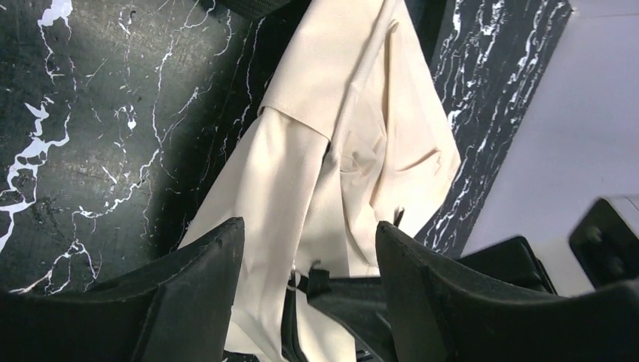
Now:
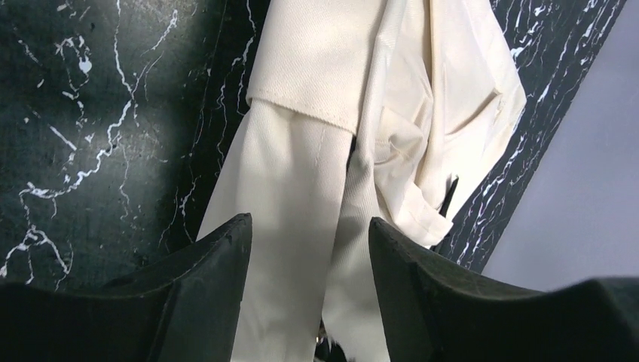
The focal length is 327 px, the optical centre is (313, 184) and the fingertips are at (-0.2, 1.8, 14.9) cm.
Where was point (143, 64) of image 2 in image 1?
[170, 123]
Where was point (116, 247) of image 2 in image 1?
[134, 259]
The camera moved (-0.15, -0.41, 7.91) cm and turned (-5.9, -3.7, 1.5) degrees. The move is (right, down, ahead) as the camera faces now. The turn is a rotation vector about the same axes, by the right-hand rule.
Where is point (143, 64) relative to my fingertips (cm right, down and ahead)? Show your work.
Match in image 1: (170, 123)
Lens distortion: small
Without the rotation = (170, 123) rotated by (5.9, 3.7, -1.5) degrees = (189, 93)
Disparity in x = 189 - 143 = 46 px
Pixels from centre = 189 - 313 = -124 px
Depth = (focal length * move right - pixels from centre * move ahead) / disparity = (327 * (-0.15) - (-124) * 7.91) / 46 = (-49.05 - (-980.84)) / 46 = 931.79 / 46 = 20.3 cm
Right of the camera ~ -10.7 cm
Down from the camera ~ -7.5 cm
From the fingertips = (right, down, depth) - fingertips = (-10.7, -7.5, 20.3) - (-0.2, 1.8, 14.9) = (-10.5, -9.3, 5.4) cm
If I closed now, would that point be between the fingertips? no
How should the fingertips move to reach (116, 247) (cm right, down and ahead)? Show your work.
Match in image 1: (134, 259)
Lens distortion: small
Without the rotation = (134, 259) rotated by (5.9, 3.7, -1.5) degrees = (165, 227)
Disparity in x = 165 - 116 = 49 px
Pixels from centre = 165 - 313 = -148 px
Depth = (focal length * move right - pixels from centre * move ahead) / disparity = (327 * (-0.15) - (-148) * 7.91) / 49 = (-49.05 - (-1170.68)) / 49 = 1121.63 / 49 = 22.9 cm
Right of the camera ~ -14.0 cm
Down from the camera ~ 4.5 cm
From the fingertips = (right, down, depth) - fingertips = (-14.0, 4.5, 22.9) - (-0.2, 1.8, 14.9) = (-13.8, 2.7, 8.0) cm
If I closed now, would that point be between the fingertips? no
